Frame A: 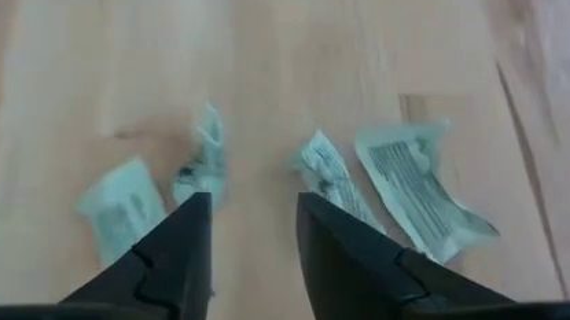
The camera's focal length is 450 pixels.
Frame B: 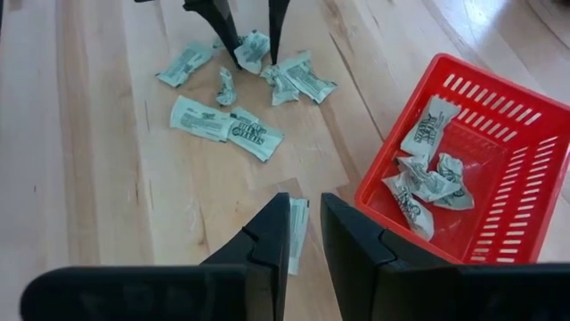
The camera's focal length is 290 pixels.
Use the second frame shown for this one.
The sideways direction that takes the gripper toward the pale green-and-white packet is left.
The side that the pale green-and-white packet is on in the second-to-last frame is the right.
